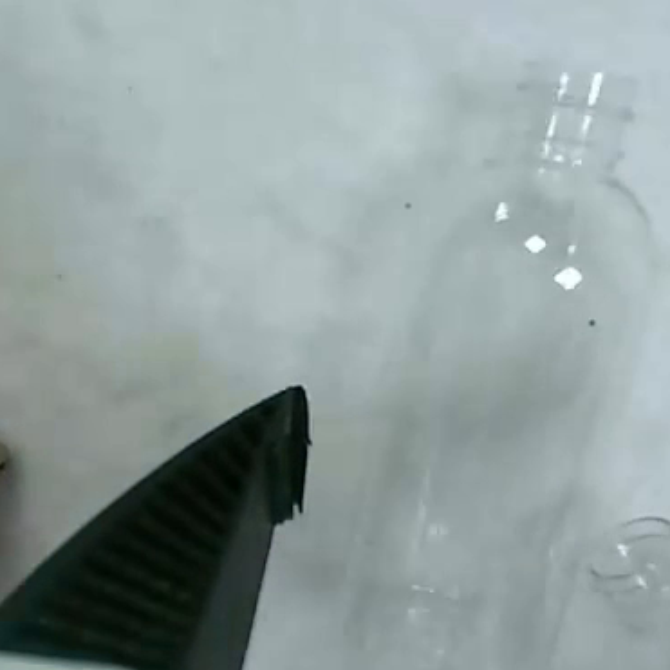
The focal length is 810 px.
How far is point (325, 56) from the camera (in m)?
0.163
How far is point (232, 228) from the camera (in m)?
0.172
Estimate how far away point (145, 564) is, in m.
0.095
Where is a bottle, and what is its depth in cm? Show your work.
Location: (506, 360)
Edge pixels: (389, 365), (599, 420)
Span in the image = √((599 - 389)² + (420 - 365)²) = 217 px
True span ≈ 4.4 cm
Depth = focal length · true span / span in the image = 810 · 4.4 / 217 = 16.4 cm
